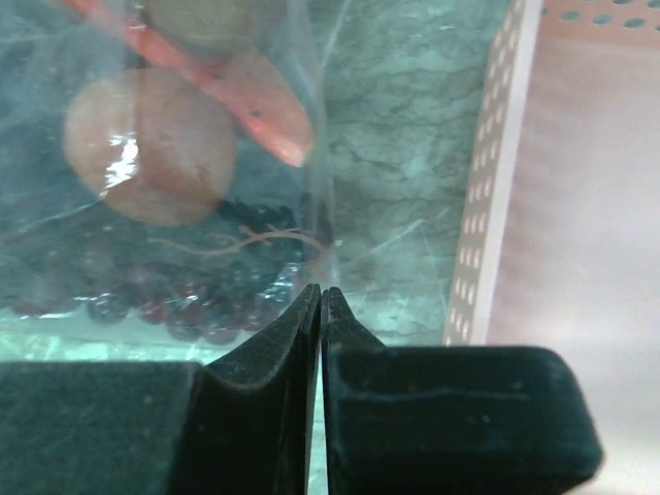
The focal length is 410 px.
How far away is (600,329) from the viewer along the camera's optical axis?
0.704ft

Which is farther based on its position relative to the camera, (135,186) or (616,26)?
(616,26)

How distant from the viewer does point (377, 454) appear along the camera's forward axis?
0.097ft

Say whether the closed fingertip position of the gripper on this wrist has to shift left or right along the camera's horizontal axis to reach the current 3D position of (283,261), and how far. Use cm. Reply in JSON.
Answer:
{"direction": "left", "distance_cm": 2.1}

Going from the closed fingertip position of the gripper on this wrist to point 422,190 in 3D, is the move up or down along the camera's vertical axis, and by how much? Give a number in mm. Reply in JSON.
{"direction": "up", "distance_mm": 46}

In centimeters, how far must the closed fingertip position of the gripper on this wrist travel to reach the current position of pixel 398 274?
7.9

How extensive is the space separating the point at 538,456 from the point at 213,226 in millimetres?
162

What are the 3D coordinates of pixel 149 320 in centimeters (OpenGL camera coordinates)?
(-8.9, -3.6, -19.0)

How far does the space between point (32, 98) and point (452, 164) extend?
0.194 metres

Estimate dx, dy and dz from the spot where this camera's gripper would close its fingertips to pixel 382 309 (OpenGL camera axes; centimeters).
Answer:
(2.7, -1.9, -7.2)

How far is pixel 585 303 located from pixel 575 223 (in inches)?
1.70

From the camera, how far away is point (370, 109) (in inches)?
8.59

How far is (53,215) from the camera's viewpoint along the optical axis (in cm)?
17.1

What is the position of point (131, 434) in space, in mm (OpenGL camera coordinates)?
(-16, -14, -30)

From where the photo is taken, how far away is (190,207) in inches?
6.62

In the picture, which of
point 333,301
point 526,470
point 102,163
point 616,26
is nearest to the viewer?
point 526,470

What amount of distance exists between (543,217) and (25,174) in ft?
0.805

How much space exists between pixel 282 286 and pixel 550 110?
16.6 cm

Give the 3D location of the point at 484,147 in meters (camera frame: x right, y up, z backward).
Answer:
(0.065, 0.043, -0.180)

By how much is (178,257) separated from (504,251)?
0.165m

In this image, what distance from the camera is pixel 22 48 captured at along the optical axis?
163 mm

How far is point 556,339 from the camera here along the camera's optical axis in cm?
21.6

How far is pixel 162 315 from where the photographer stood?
0.619 feet

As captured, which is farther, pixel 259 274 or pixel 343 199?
pixel 343 199

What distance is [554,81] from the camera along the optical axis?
211 millimetres

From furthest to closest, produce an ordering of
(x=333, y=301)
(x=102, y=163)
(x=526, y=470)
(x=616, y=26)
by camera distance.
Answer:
1. (x=616, y=26)
2. (x=102, y=163)
3. (x=333, y=301)
4. (x=526, y=470)
